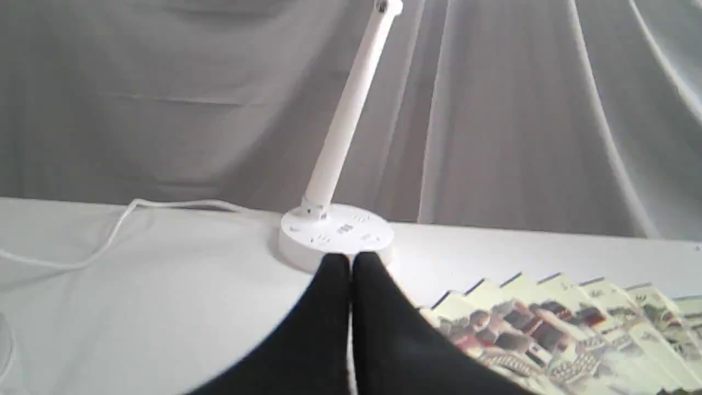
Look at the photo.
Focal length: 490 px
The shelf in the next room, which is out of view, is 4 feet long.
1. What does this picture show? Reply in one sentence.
A dark gripper points over a white table holding a white round-based stand with a cable and a fanned-out spread of printed, pale-edged pieces, with a grey curtain behind.
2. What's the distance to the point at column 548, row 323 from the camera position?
0.51 m
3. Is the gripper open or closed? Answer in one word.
Closed
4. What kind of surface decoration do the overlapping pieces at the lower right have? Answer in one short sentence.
They are printed with a multicoloured picture in reds, browns and greens on a pale background.
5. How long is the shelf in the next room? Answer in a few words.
4 feet long
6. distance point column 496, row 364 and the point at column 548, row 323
0.10 m
